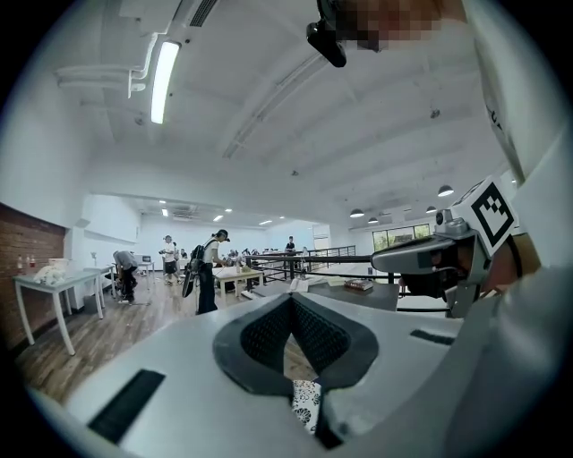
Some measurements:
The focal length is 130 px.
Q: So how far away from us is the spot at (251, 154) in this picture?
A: 3.25 m
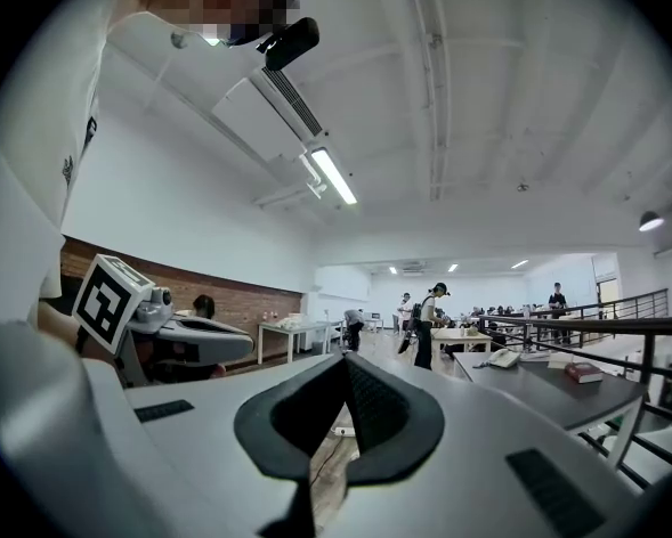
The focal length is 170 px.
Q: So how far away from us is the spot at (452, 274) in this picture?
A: 5.84 m
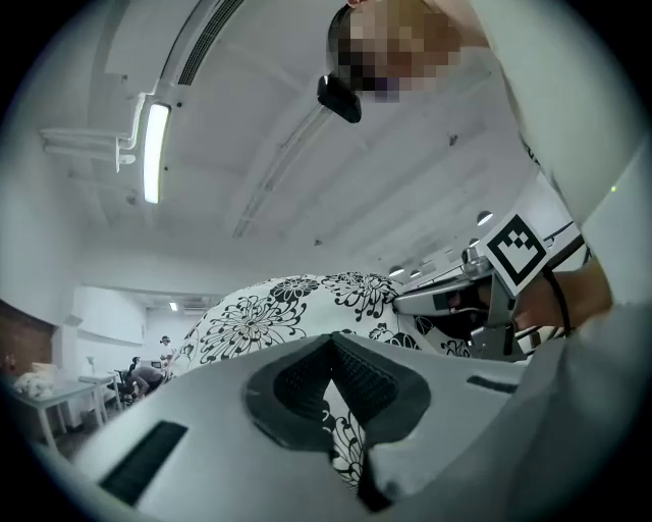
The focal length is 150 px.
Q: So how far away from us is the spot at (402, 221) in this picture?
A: 4.46 m
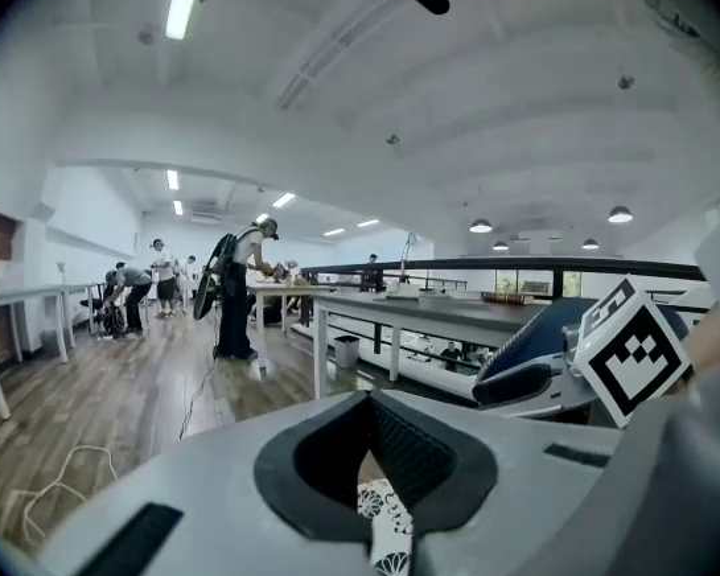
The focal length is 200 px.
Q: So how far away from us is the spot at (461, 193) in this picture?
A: 4.89 m
